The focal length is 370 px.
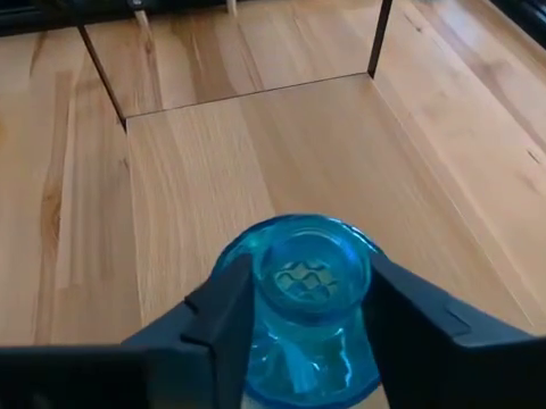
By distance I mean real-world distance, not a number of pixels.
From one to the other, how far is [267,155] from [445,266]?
13.3cm

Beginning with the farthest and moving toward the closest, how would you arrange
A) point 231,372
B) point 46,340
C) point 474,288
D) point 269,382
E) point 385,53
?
point 385,53, point 46,340, point 474,288, point 269,382, point 231,372

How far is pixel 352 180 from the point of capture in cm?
24.6

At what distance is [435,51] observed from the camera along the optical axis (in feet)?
1.306

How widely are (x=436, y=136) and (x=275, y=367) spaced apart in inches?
11.53

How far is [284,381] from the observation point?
0.306 ft

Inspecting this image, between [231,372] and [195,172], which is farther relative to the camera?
[195,172]

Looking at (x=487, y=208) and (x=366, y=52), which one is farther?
(x=366, y=52)

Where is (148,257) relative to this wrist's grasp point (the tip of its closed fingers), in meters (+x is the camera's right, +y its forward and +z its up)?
(-0.083, 0.107, -0.012)

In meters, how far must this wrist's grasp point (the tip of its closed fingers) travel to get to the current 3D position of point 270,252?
0.017

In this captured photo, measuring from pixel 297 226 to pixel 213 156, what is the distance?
6.65 inches

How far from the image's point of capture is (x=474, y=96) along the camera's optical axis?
35.7 cm

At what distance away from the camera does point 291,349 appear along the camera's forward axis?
0.094 m

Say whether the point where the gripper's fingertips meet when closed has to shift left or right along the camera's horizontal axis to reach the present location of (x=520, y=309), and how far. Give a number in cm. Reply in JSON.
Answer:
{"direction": "right", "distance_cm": 12.1}

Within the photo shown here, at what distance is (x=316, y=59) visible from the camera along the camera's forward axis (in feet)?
1.289

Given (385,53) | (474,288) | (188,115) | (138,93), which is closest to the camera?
(474,288)

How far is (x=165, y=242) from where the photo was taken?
0.221 meters

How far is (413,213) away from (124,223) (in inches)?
8.18

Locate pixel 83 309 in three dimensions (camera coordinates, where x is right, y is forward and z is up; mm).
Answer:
(-126, 244, -70)

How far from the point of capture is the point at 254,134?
270mm

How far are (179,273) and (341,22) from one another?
364 mm

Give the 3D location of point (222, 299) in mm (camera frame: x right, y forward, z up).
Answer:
(-10, 74, -19)

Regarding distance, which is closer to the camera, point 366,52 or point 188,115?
point 188,115

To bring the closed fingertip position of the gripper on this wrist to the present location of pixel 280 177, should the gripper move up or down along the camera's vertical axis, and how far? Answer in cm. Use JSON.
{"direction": "up", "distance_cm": 3.7}

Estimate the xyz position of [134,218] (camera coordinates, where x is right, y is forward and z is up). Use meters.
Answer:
(-0.086, 0.231, -0.009)

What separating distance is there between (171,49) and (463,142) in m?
0.314

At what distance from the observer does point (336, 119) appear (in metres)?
0.277
